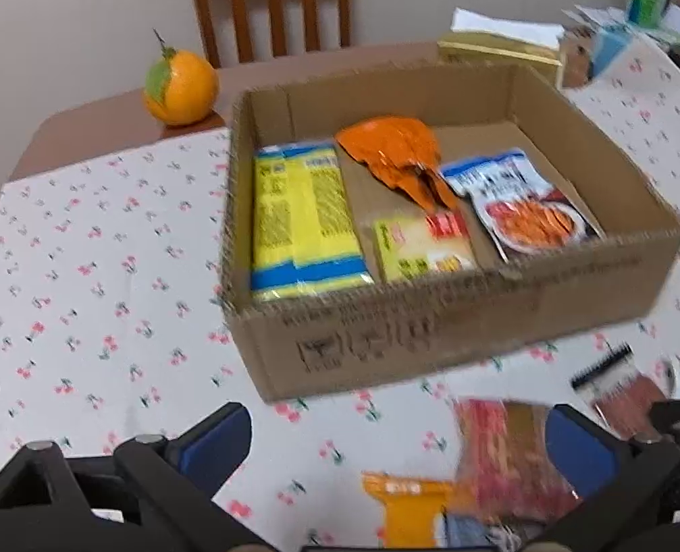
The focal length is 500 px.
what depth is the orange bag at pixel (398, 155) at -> 14.4 inches
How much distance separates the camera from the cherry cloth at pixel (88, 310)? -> 13.1 inches
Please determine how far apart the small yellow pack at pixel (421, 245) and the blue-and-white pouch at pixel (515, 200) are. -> 3.4 inches
